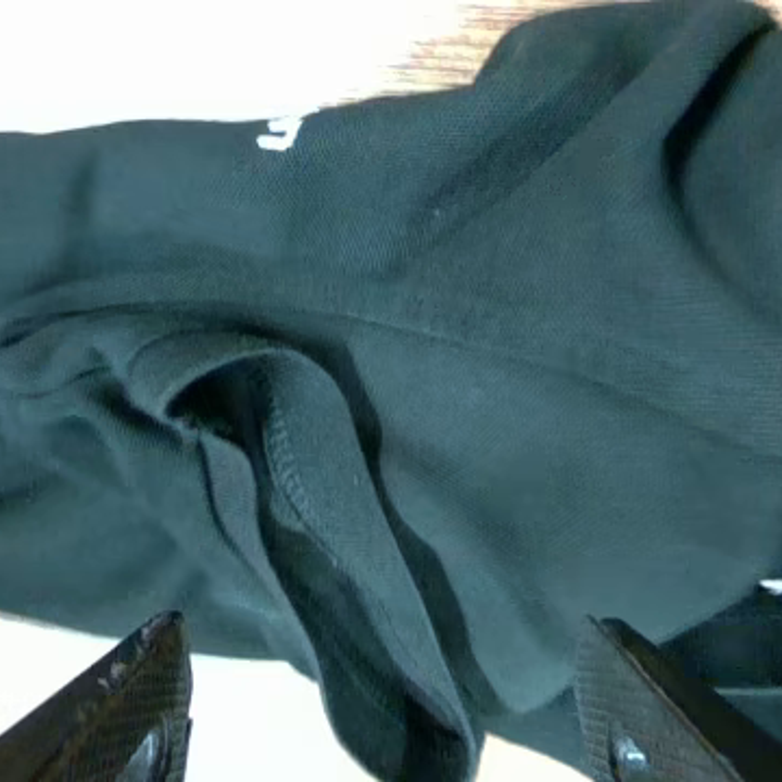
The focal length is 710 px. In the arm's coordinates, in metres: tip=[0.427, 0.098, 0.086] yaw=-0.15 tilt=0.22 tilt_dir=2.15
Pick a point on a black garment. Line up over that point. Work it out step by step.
Black garment: at (452, 379)
Spot straight below the gripper: (447, 456)
Gap right in the picture: about 0.000 m
Gap up in the picture: about 0.018 m
Picture right, in the arm's axes = (cos(yaw), sin(yaw)) = (cos(-0.15), sin(-0.15)) = (0.989, -0.149)
Picture up, in the arm's axes = (-sin(yaw), cos(yaw)) = (0.149, 0.989)
Move = gap right * picture right + gap up * picture up = 0.000 * (0.989, -0.149) + 0.018 * (0.149, 0.989) = (0.003, 0.018) m
New position = tip + move = (0.427, 0.098) + (0.003, 0.018) = (0.430, 0.116) m
Distance to move = sqrt(0.003^2 + 0.018^2) = 0.018 m
Lined up before the move (within 0.02 m)? 0.018 < 0.02, so yes
